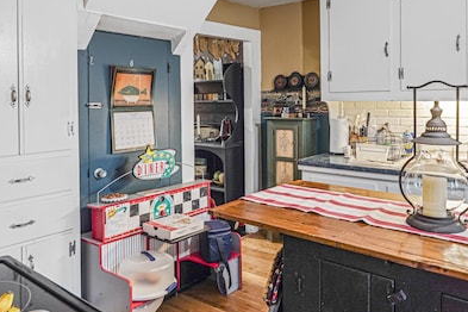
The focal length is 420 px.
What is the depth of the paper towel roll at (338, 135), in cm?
380.9
